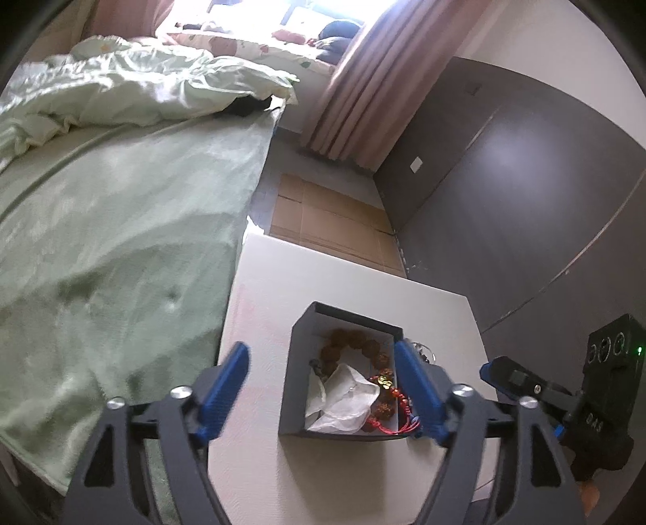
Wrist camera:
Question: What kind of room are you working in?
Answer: A bedroom

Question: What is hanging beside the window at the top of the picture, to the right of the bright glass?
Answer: A pinkish-brown curtain

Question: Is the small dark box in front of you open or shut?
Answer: Open

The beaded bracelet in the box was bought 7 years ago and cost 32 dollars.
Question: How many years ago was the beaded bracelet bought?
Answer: The beaded bracelet was bought 7 years ago.

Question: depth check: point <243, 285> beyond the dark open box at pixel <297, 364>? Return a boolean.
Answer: true

